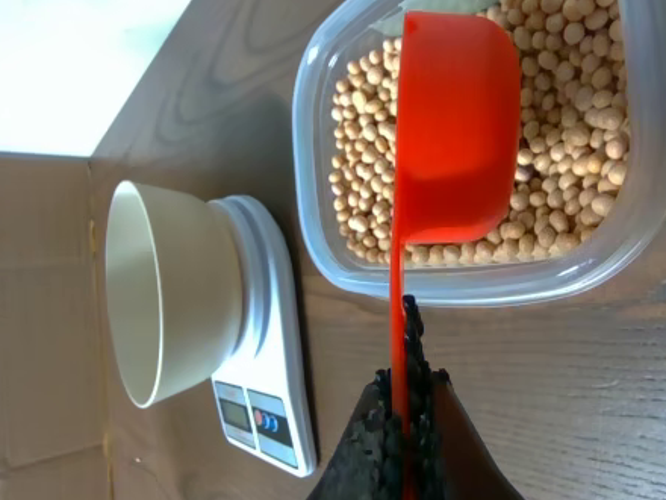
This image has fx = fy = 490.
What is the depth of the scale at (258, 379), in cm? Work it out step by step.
Physical span ≈ 21.9 cm
Opposite edges: (235, 195), (269, 462)
Span in pixels = √((269 − 235)² + (462 − 195)²) = 269 px
Depth = focal length × physical span ÷ span in pixels = 490 × 21.9 ÷ 269 = 39.9 cm
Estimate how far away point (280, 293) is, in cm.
36.1
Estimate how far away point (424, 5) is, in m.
0.180
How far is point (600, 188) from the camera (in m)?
0.144
